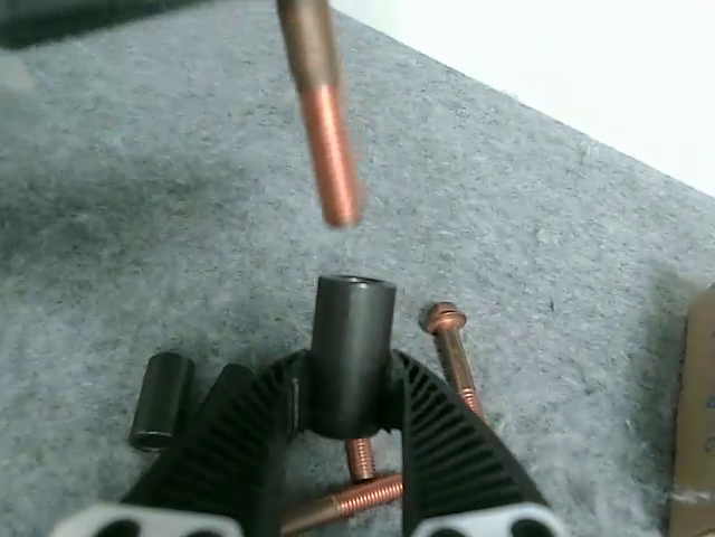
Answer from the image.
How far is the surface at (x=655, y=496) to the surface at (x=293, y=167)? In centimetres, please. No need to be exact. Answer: approximately 26 centimetres
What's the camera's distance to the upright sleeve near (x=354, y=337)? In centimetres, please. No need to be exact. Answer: approximately 12 centimetres
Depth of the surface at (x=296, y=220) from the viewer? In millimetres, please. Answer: approximately 288 millimetres
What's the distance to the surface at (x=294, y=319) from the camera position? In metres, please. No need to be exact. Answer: approximately 0.24 metres
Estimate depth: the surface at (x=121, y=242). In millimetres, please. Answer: approximately 252 millimetres
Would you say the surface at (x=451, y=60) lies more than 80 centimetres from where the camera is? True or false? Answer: false
